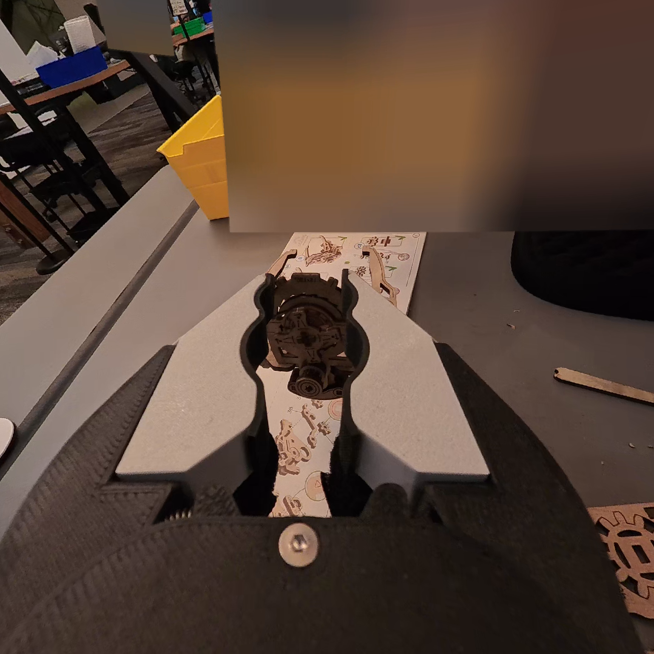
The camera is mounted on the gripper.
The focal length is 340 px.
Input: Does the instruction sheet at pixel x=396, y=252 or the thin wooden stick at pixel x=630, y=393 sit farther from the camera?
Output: The instruction sheet.
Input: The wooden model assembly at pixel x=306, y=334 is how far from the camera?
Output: Around 0.145 m.
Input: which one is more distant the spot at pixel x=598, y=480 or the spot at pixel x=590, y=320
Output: The spot at pixel x=590, y=320.
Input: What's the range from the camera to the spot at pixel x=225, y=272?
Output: Around 0.357 m.
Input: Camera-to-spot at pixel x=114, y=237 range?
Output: Around 0.484 m.
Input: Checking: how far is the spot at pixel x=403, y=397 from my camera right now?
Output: Around 0.081 m.
